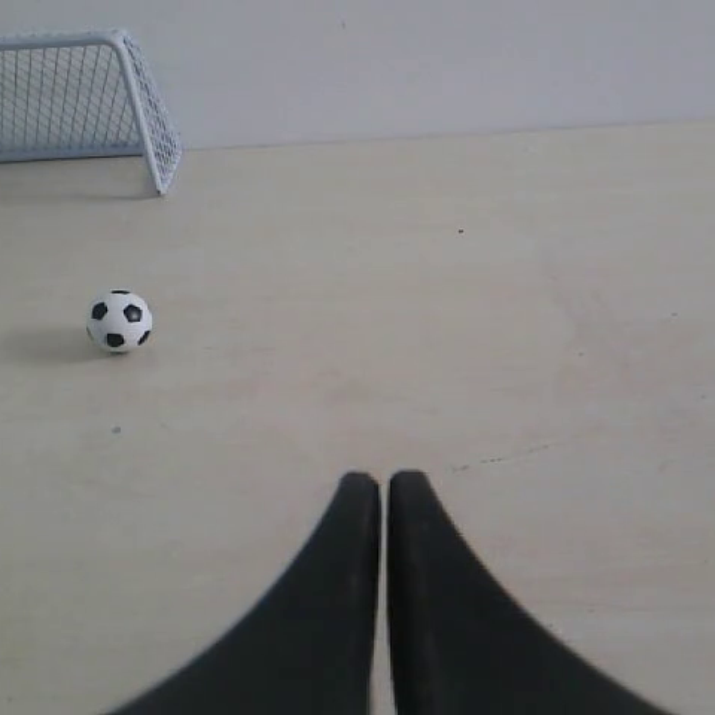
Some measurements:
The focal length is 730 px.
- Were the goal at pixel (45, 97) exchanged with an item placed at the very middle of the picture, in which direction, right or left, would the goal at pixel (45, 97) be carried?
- Right.
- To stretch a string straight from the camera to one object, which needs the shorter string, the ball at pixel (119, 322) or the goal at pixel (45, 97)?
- The ball.
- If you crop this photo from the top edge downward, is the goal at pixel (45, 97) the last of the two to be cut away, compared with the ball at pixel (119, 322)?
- No.
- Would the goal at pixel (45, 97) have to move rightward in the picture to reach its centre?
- Yes.
